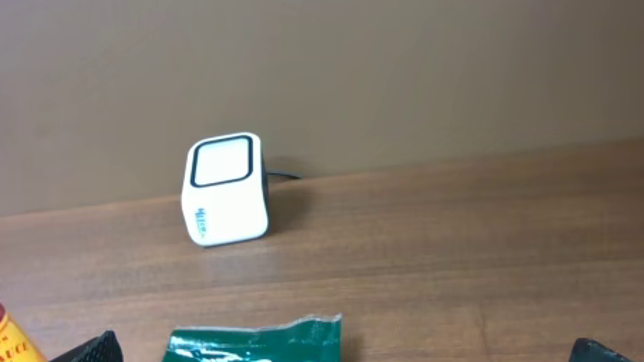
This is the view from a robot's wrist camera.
Of pixel 199,41 and pixel 192,358, the one with the larger depth is pixel 199,41.
The distance from the camera to pixel 110,322 is 42.7 cm.
Pixel 630,165 sits 52.0 cm from the camera.
The z-distance from the camera to pixel 557,165 is 55.1 cm.
From the lens, pixel 229,230 is about 51.3 cm away.
Seen from the camera, pixel 67,145 lies at a depth of 66.1 cm.
Going straight from pixel 67,145 to pixel 199,41 covers 25.2 cm.
